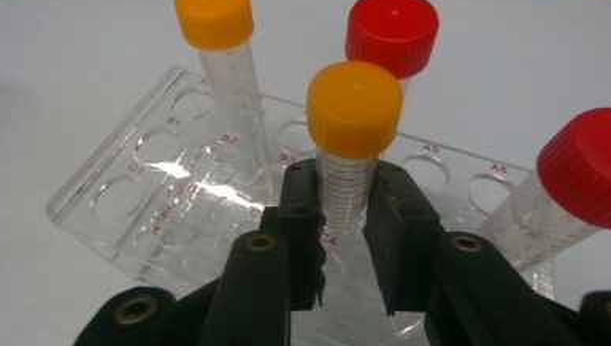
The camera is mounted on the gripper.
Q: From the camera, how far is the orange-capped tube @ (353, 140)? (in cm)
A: 6.1cm
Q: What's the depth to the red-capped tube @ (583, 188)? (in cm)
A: 6.0cm
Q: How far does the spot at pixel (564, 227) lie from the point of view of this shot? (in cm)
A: 6.9cm
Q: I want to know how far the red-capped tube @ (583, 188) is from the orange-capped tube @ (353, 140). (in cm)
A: 4.1cm
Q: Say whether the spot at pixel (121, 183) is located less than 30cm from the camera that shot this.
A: Yes
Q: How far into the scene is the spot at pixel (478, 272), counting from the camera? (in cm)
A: 6.2cm
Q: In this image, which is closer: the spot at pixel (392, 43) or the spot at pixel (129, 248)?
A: The spot at pixel (392, 43)
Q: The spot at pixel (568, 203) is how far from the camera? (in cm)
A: 6.3cm
